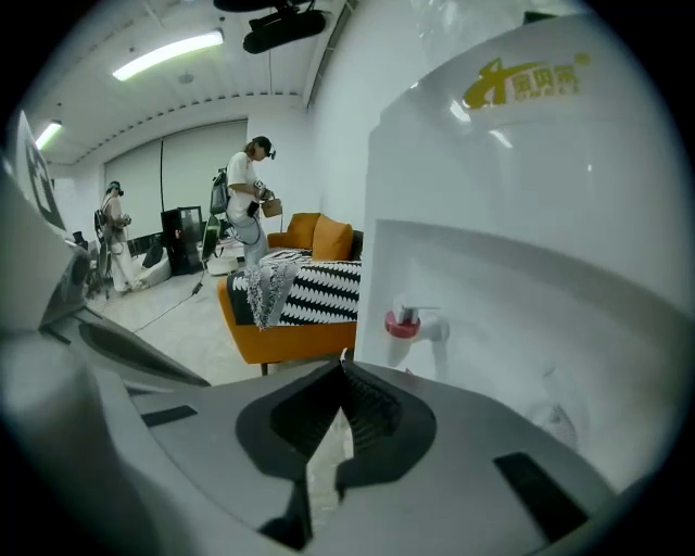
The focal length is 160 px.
### Could you tell me how far apart the point at [261, 341] and the point at [346, 308] really are (cm)?
Close to 35.5 cm.

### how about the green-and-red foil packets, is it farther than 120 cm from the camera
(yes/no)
I can't see the green-and-red foil packets here.

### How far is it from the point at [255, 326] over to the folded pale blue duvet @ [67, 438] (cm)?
The camera can't see the folded pale blue duvet from here.

### Give a pixel on the orange sofa, and its distance along the optical axis in cm.
[283, 339], 59.0 cm

